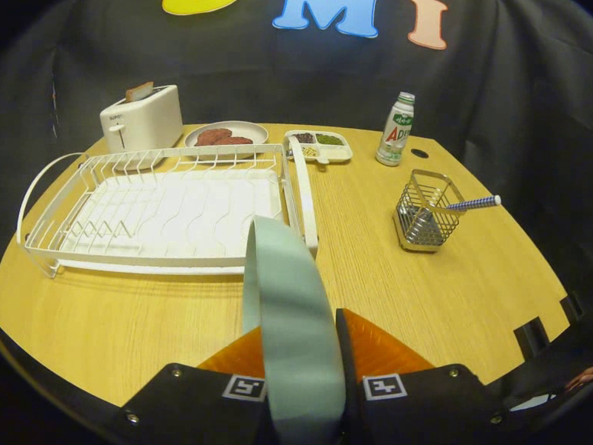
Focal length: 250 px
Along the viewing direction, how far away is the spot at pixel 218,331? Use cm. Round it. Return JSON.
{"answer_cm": 24}
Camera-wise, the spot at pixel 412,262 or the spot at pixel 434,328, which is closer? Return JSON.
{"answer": "spot at pixel 434,328"}
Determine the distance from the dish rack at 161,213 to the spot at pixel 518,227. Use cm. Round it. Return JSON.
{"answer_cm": 71}
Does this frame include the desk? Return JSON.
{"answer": true}
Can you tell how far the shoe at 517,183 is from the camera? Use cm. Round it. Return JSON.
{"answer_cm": null}
